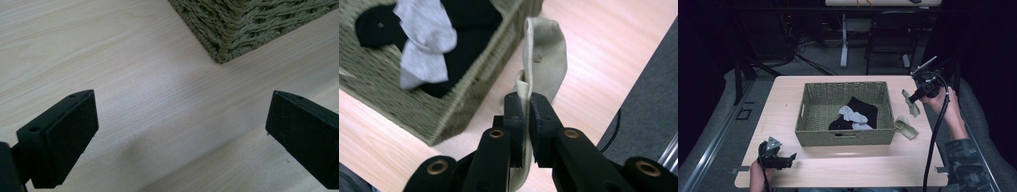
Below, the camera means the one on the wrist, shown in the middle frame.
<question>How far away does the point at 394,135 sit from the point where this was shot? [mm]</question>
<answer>306 millimeters</answer>
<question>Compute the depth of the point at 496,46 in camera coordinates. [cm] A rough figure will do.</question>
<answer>19 centimeters</answer>
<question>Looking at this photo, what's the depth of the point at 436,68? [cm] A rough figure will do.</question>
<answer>28 centimeters</answer>
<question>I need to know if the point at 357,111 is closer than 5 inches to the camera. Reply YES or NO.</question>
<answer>NO</answer>
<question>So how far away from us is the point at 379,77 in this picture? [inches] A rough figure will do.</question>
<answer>12 inches</answer>
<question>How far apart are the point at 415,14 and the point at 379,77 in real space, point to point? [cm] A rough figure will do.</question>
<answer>13 centimeters</answer>
